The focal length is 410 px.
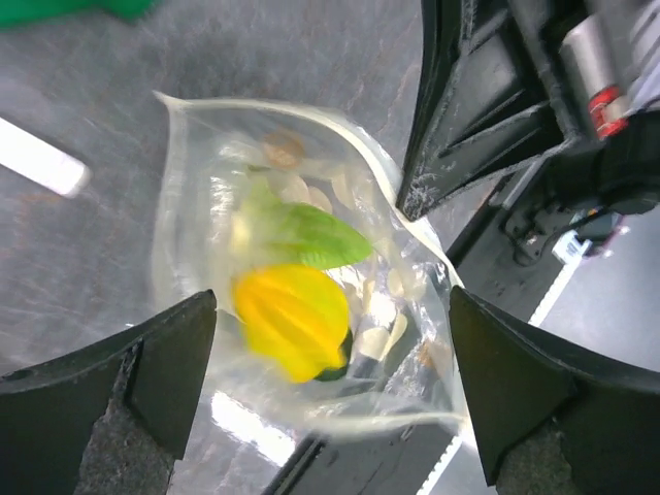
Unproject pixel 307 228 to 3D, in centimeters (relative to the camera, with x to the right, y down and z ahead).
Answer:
(-1.9, -1.4, 26.8)

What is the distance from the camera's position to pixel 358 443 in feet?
1.28

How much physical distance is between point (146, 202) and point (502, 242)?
36.4 cm

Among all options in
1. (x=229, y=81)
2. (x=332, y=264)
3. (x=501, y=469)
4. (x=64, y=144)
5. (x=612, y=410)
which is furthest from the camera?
(x=229, y=81)

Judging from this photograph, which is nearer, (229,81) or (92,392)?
(92,392)

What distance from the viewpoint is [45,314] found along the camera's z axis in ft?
1.03

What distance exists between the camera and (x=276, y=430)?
1.208 ft

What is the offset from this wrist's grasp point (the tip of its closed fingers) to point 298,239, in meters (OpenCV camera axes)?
(-0.023, -0.025, 0.117)

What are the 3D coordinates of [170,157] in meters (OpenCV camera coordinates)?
(-0.141, -0.079, 0.344)

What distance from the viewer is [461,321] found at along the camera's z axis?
0.14m

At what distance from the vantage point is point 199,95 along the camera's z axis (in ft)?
1.15

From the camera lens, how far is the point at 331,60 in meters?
0.39

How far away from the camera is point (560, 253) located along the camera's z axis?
477mm

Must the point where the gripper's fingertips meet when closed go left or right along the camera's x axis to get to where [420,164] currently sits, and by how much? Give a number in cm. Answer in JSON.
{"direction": "right", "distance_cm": 4.0}

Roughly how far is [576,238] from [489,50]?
16.24 inches

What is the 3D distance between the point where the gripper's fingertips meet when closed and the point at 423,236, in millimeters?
78

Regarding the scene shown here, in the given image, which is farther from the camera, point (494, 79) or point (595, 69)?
point (494, 79)

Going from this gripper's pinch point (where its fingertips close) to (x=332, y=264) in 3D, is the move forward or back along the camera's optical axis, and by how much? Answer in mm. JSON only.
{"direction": "forward", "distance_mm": 115}

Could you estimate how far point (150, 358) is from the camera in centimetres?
9.6

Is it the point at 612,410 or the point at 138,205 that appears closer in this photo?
the point at 612,410

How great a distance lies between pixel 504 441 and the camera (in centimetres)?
10.1

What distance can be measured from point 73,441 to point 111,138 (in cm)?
32.1

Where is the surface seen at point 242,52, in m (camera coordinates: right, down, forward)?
(-0.085, -0.179, 0.365)

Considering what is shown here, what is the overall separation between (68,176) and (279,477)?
0.31m

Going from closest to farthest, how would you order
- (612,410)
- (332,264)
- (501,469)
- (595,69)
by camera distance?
1. (612,410)
2. (501,469)
3. (595,69)
4. (332,264)

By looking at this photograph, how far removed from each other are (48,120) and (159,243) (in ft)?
0.42

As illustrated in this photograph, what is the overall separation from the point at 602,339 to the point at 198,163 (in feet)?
1.67
